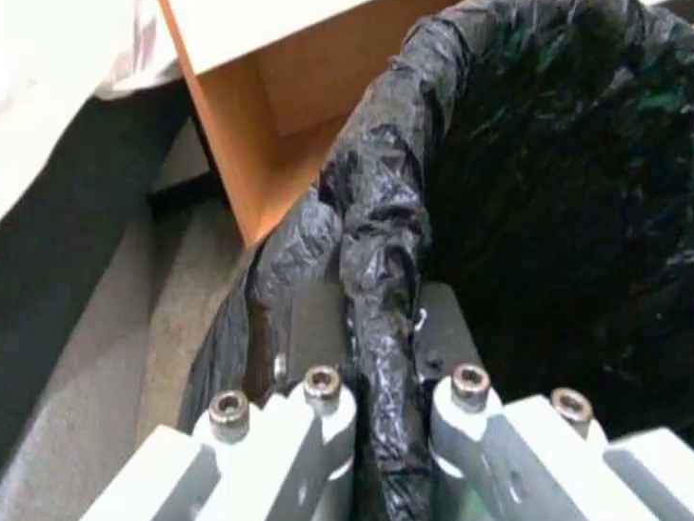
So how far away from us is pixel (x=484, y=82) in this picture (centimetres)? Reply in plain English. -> Roughly 16.0 centimetres.
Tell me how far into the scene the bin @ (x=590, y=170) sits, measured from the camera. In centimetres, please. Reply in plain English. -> Approximately 19.4 centimetres.
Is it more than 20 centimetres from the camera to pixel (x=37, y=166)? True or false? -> True.
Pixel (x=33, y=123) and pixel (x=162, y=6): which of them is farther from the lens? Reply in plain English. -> Looks like pixel (x=162, y=6).
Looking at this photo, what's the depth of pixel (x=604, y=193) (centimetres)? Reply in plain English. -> Around 20.0 centimetres.
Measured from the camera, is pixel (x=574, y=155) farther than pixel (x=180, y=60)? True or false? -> False.
